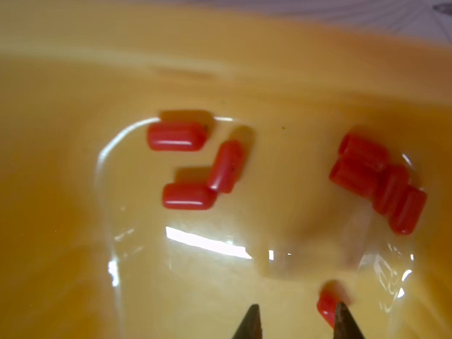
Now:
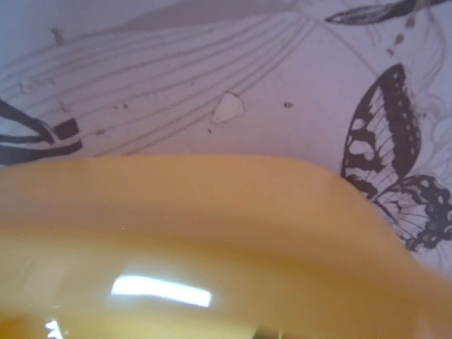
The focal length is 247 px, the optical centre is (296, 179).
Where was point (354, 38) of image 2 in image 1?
[451, 27]
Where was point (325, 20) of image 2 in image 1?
[433, 7]
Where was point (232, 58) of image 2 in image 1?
[350, 24]
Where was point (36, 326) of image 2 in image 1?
[97, 258]
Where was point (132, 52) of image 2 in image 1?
[262, 2]
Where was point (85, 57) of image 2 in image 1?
out of view
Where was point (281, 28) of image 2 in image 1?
[397, 7]
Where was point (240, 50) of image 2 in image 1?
[358, 19]
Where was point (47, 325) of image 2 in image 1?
[107, 258]
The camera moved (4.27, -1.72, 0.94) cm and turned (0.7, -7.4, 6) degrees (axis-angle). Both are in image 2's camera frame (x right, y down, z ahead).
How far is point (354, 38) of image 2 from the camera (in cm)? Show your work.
Match in image 1: (451, 27)
Lens distortion: small, but non-square pixels can throw off triangulation
Depth by eye ≈ 6.9 cm
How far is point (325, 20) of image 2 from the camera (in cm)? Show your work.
Match in image 1: (433, 7)
Lens distortion: small, but non-square pixels can throw off triangulation
Depth by eye ≈ 6.8 cm
